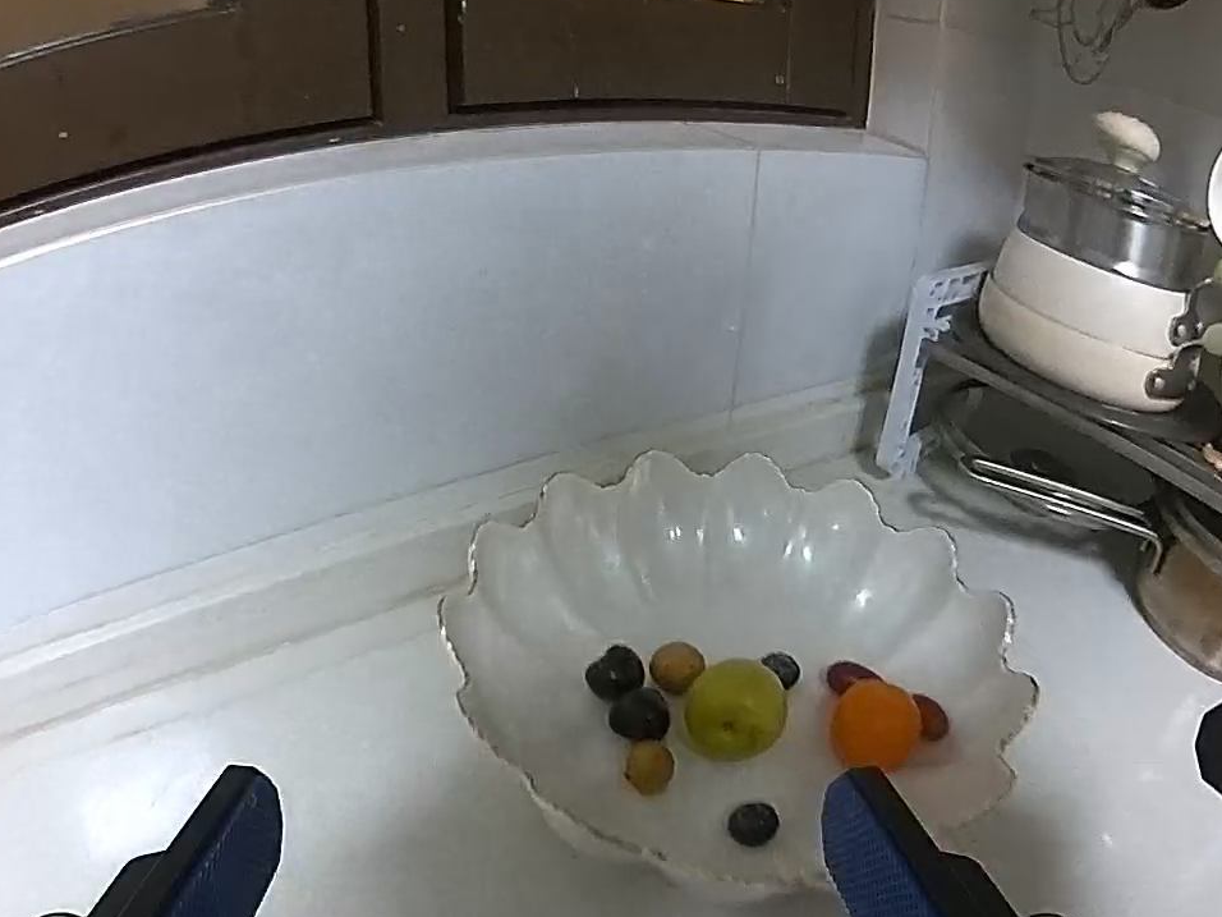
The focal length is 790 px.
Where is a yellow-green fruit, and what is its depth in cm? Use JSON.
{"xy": [734, 713], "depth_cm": 33.9}
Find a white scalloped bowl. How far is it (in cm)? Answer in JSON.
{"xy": [734, 563], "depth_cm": 45.5}
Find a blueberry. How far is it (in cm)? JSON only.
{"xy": [620, 673], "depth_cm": 38.3}
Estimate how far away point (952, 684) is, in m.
0.364
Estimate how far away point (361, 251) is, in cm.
35.4
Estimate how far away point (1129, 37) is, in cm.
35.0
